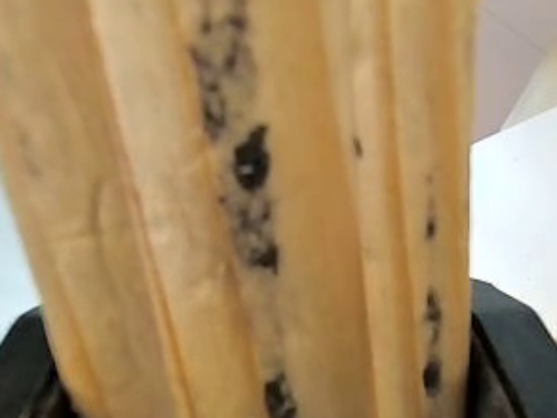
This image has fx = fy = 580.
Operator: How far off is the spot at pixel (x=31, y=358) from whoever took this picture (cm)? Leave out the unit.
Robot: 6.2
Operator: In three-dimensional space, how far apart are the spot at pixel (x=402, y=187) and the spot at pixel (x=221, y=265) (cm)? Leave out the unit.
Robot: 1.9
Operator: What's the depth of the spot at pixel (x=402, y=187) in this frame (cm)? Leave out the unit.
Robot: 5.7
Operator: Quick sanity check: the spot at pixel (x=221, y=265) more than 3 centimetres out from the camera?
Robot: yes
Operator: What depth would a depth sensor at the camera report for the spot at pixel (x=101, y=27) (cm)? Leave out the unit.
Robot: 5.6
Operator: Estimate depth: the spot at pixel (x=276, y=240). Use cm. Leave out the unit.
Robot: 5.7
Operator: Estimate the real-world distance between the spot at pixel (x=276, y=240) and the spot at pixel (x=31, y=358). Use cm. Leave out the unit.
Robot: 3.1
